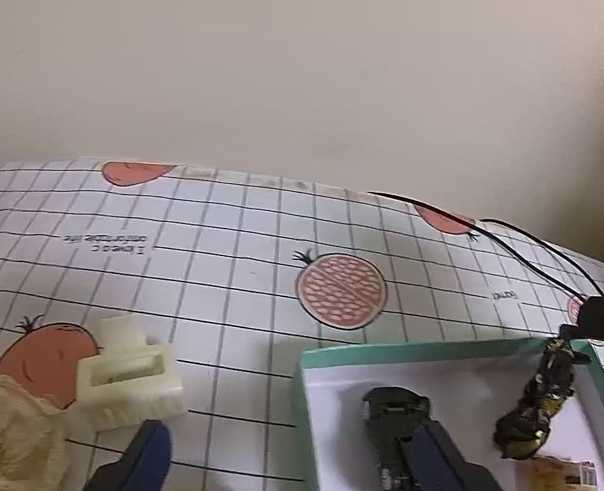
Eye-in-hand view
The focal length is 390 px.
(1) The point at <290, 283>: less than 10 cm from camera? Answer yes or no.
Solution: no
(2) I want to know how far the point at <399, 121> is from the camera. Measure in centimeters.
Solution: 39.1 cm
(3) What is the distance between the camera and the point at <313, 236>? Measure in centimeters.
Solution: 30.2 cm
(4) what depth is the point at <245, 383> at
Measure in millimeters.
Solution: 200 mm
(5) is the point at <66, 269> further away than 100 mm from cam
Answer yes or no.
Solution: yes
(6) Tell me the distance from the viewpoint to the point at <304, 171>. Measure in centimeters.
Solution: 43.0 cm
